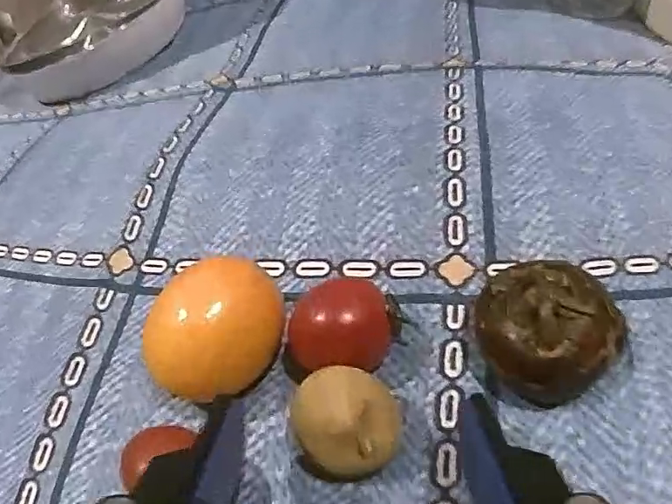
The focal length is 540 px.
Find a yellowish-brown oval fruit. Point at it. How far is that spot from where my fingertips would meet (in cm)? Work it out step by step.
Where the fingertips would meet: at (350, 421), depth ≈ 12.9 cm
Yellowish-brown oval fruit: at (344, 416), depth ≈ 12.3 cm
Ahead = object depth - fingertip depth = 12.3 - 12.9 = -0.6 cm
Right of the fingertips ≈ -0.1 cm
Down from the fingertips ≈ -0.3 cm
Total distance = sqrt(ahead^2 + right^2 + down^2) = sqrt((-0.6)^2 + (-0.1)^2 + (-0.3)^2) = 0.7 cm
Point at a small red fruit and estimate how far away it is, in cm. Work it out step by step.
Position in the image: (340, 325)
Opposite edges: (288, 325), (391, 325)
Span in the image = 391 - 288 = 103 px
Physical span ≈ 2.8 cm
Distance from the camera = focal length * physical span / span in the image = 540 * 2.8 / 103 = 14.7 cm
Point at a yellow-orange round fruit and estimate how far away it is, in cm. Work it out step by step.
Position in the image: (213, 329)
Opposite edges: (159, 385), (267, 276)
Span in the image = sqrt((267 - 159)^2 + (385 - 276)^2) = 153 px
Physical span ≈ 4.3 cm
Distance from the camera = focal length * physical span / span in the image = 540 * 4.3 / 153 = 15.2 cm
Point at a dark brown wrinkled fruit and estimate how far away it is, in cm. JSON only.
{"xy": [548, 325], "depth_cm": 13.0}
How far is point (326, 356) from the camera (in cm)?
14.1
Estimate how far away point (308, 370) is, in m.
0.146
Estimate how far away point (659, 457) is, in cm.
11.9
